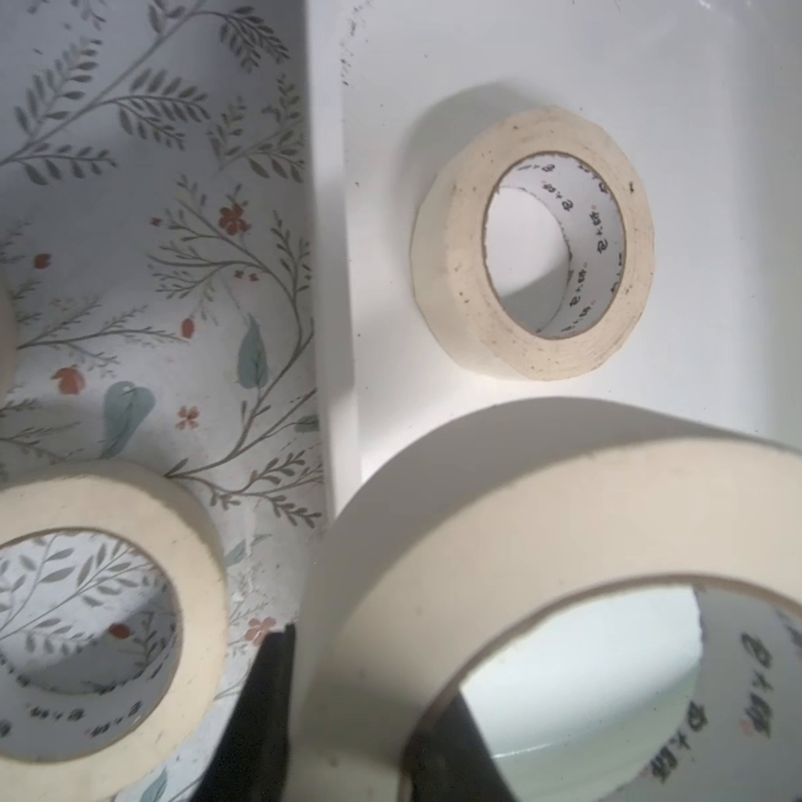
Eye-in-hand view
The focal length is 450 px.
(1) Would the art tape roll at pixel (x=545, y=154) go between two walls 6 cm apart? Return JSON.
Solution: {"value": false}
